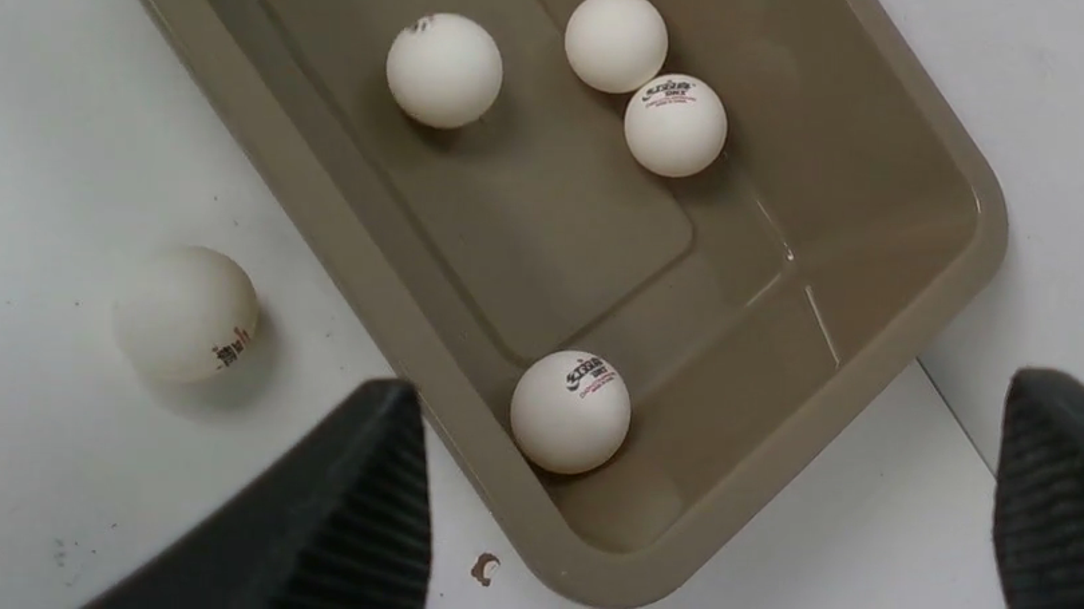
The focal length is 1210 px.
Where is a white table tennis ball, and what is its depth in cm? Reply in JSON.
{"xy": [444, 58], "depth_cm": 41.6}
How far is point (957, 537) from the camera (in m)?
0.504
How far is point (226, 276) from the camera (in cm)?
36.0
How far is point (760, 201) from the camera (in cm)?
50.7
